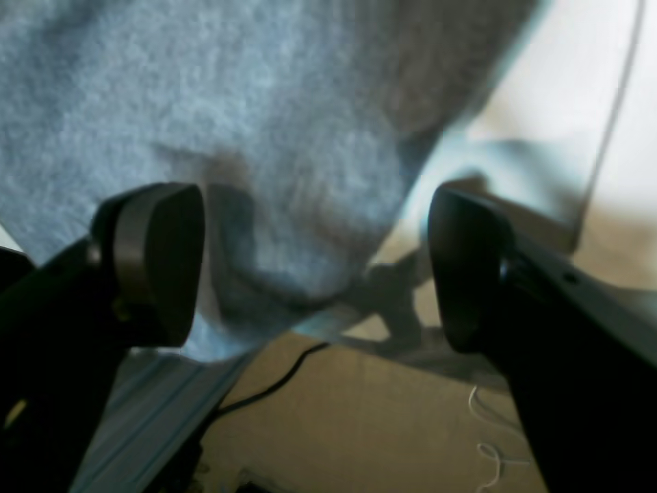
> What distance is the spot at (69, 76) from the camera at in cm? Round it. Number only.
14
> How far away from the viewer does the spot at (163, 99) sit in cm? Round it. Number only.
13
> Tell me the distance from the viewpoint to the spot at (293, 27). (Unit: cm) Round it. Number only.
11
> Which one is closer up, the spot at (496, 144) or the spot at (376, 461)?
spot at (496, 144)
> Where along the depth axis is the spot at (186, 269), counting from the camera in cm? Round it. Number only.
9
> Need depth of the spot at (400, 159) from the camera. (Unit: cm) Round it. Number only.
11
